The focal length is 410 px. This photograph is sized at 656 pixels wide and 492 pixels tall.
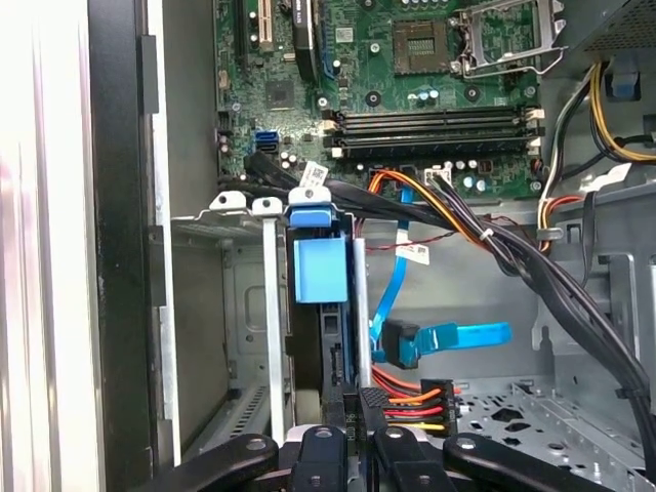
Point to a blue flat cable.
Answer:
(461, 336)

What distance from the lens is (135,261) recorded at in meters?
0.154

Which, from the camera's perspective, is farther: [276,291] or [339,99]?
[339,99]

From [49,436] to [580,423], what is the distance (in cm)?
40.1

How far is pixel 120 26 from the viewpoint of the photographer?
156 mm

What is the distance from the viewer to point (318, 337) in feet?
0.568

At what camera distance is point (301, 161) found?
12.25 inches

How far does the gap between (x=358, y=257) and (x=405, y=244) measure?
0.280ft

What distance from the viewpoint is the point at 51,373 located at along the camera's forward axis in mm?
336

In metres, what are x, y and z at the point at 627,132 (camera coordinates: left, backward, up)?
(-0.237, -0.315, 0.092)

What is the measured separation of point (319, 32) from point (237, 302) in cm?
20.6

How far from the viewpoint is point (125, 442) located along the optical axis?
153 millimetres

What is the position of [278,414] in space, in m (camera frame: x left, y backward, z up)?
(0.020, -0.171, -0.069)

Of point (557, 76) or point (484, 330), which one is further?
point (557, 76)

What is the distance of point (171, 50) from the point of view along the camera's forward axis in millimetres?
229

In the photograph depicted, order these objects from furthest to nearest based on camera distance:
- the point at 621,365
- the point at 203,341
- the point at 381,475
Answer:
the point at 203,341
the point at 621,365
the point at 381,475

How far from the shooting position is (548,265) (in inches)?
9.26

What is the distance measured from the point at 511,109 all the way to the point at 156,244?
26.9cm
